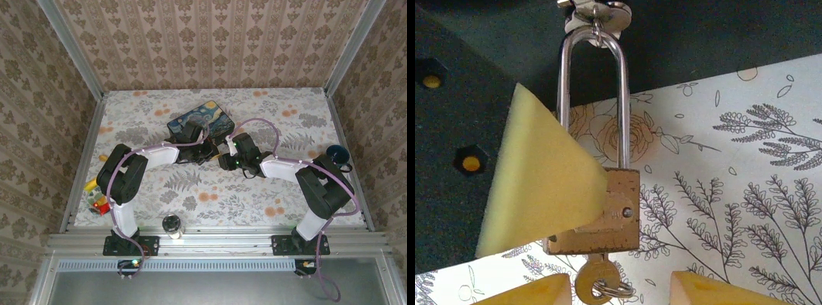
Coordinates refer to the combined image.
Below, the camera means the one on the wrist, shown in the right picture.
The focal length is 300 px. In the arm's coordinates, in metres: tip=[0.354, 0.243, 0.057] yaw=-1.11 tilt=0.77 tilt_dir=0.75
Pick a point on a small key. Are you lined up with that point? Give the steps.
Small key: at (597, 281)
Where the gripper would land if lowered vertically: (624, 286)
Gap right in the image ~ -0.008 m
Gap up in the image ~ 0.003 m
Image right, in the arm's axes = (cos(yaw), sin(yaw)) = (cos(-1.11), sin(-1.11)) = (0.445, -0.896)
Image up, in the arm's axes = (-sin(yaw), cos(yaw)) = (0.896, 0.445)
Move = gap right * image right + gap up * image up = -0.008 * (0.445, -0.896) + 0.003 * (0.896, 0.445) = (-0.001, 0.009) m
Goal = tip + move = (0.354, 0.243) + (-0.001, 0.009) = (0.353, 0.252) m
Distance to move = sqrt((-0.001)**2 + 0.009**2) = 0.009 m
Lined up (within 0.02 m)? 0.009 < 0.02, so yes
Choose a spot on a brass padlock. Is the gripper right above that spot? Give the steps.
Brass padlock: at (607, 211)
Where the gripper would land if lowered vertically: (624, 286)
Gap right in the image ~ -0.001 m
Gap up in the image ~ 0.023 m
Image right, in the arm's axes = (cos(yaw), sin(yaw)) = (cos(-1.11), sin(-1.11)) = (0.445, -0.896)
Image up, in the arm's axes = (-sin(yaw), cos(yaw)) = (0.896, 0.445)
Move = gap right * image right + gap up * image up = -0.001 * (0.445, -0.896) + 0.023 * (0.896, 0.445) = (0.020, 0.011) m
Goal = tip + move = (0.354, 0.243) + (0.020, 0.011) = (0.374, 0.254) m
Distance to move = sqrt(0.020**2 + 0.011**2) = 0.023 m
Lined up (within 0.02 m)? 0.023 >= 0.02, so no
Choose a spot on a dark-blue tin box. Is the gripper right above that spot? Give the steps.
Dark-blue tin box: at (707, 33)
Where the gripper would land if lowered vertically: (624, 286)
Gap right in the image ~ 0.036 m
Gap up in the image ~ 0.090 m
Image right, in the arm's axes = (cos(yaw), sin(yaw)) = (cos(-1.11), sin(-1.11)) = (0.445, -0.896)
Image up, in the arm's axes = (-sin(yaw), cos(yaw)) = (0.896, 0.445)
Move = gap right * image right + gap up * image up = 0.036 * (0.445, -0.896) + 0.090 * (0.896, 0.445) = (0.097, 0.008) m
Goal = tip + move = (0.354, 0.243) + (0.097, 0.008) = (0.451, 0.251) m
Distance to move = sqrt(0.097**2 + 0.008**2) = 0.097 m
Lined up (within 0.02 m)? 0.097 >= 0.02, so no
